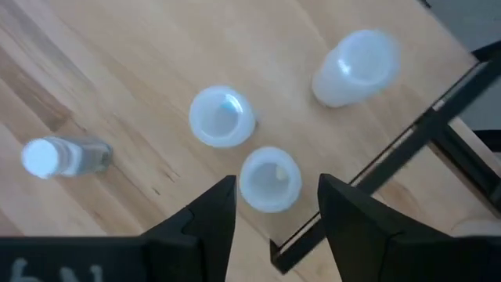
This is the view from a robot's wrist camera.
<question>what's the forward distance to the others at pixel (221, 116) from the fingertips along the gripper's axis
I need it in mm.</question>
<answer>33 mm</answer>
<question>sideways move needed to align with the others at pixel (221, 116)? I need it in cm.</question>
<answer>2.7 cm to the left</answer>
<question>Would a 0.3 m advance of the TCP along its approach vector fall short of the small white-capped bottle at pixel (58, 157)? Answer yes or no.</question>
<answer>No</answer>
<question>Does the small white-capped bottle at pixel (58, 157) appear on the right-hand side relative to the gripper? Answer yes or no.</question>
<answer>No</answer>
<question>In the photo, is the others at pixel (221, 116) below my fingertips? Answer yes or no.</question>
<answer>No</answer>
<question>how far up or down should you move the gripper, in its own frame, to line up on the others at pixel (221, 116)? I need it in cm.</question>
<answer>2.2 cm up</answer>
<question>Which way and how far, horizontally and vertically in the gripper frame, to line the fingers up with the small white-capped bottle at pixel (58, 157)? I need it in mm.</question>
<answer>216 mm to the left / 51 mm down</answer>
